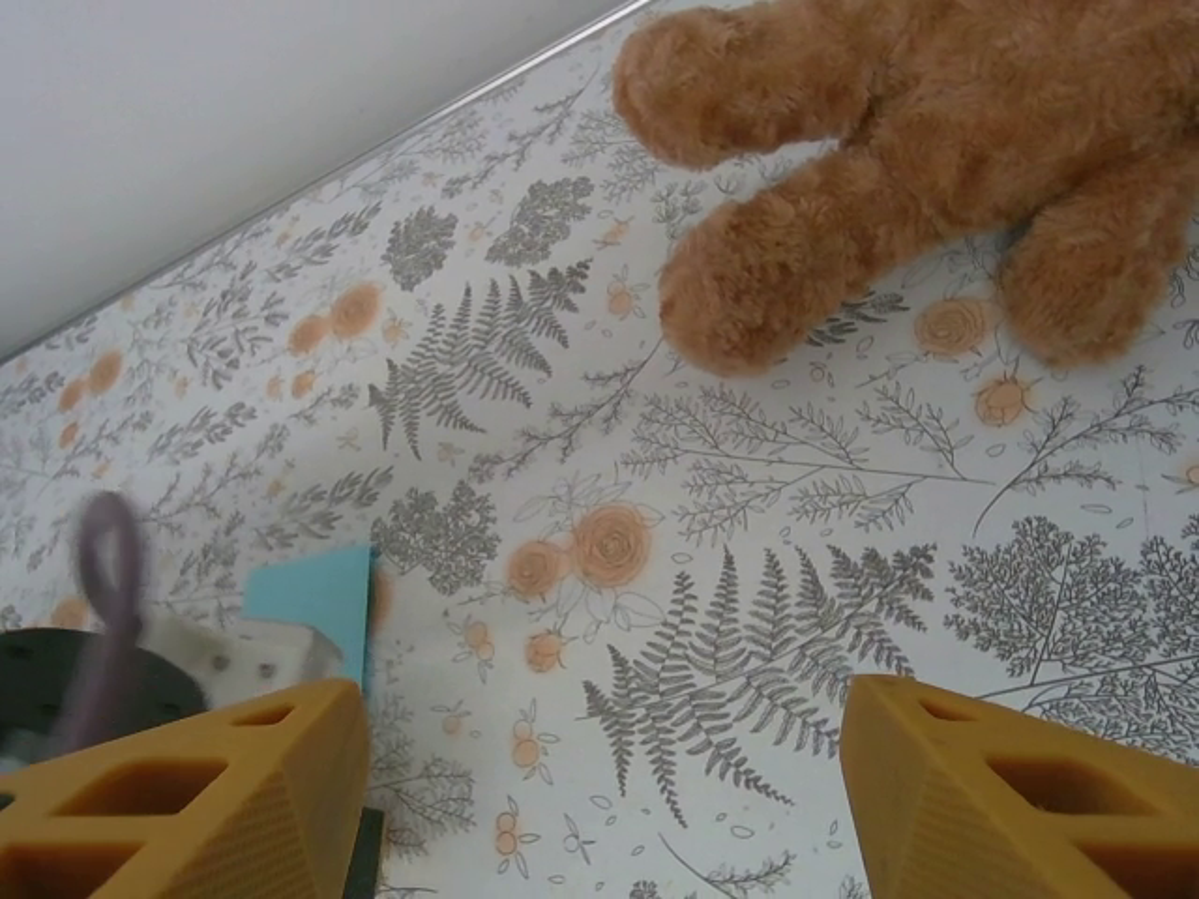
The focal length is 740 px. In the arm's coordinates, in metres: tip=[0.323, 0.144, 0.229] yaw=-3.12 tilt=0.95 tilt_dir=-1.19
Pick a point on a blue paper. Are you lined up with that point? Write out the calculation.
Blue paper: pixel (319, 590)
Going straight down, the gripper lands at: (867, 743)
Error right in the image ≈ -0.279 m
Error up in the image ≈ 0.083 m
Image right, in the arm's axes = (cos(yaw), sin(yaw)) = (cos(-3.12), sin(-3.12)) = (-1.000, -0.022)
Image up, in the arm's axes = (-sin(yaw), cos(yaw)) = (0.022, -1.000)
Move = error right · image right + error up · image up = -0.279 · (-1.000, -0.022) + 0.083 · (0.022, -1.000) = (0.281, -0.077) m
Target = tip + move = (0.323, 0.144) + (0.281, -0.077) = (0.604, 0.067) m
Distance to move = √(0.281² + (-0.077)²) = 0.291 m
Lined up (within 0.02 m)? 0.291 ≥ 0.02, so no
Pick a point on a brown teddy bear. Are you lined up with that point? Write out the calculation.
Brown teddy bear: pixel (1042, 117)
Going straight down, the gripper lands at: (867, 743)
Error right in the image ≈ 0.097 m
Error up in the image ≈ 0.202 m
Image right, in the arm's axes = (cos(yaw), sin(yaw)) = (cos(-3.12), sin(-3.12)) = (-1.000, -0.022)
Image up, in the arm's axes = (-sin(yaw), cos(yaw)) = (0.022, -1.000)
Move = error right · image right + error up · image up = 0.097 · (-1.000, -0.022) + 0.202 · (0.022, -1.000) = (-0.093, -0.204) m
Target = tip + move = (0.323, 0.144) + (-0.093, -0.204) = (0.230, -0.060) m
Distance to move = √((-0.093)² + (-0.204)²) = 0.224 m
Lined up (within 0.02 m)? 0.224 ≥ 0.02, so no
